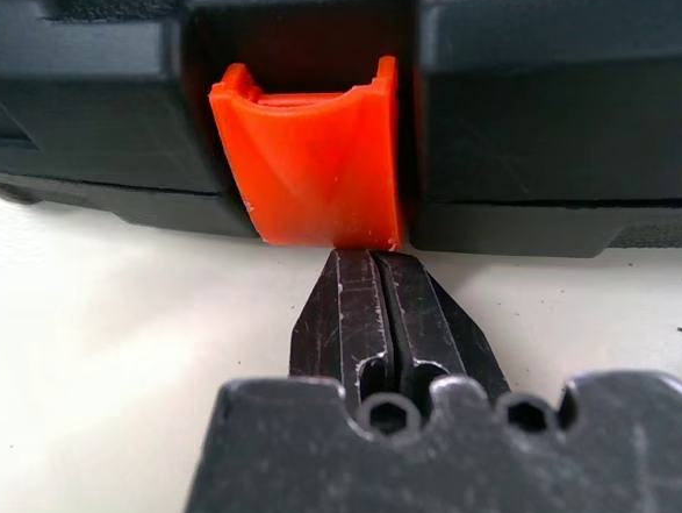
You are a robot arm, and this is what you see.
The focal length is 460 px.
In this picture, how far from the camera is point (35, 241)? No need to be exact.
13 centimetres
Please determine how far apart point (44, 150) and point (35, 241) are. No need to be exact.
6 centimetres
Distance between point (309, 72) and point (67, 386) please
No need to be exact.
10 centimetres
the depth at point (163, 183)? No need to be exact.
9 centimetres
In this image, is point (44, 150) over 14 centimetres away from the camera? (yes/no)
no
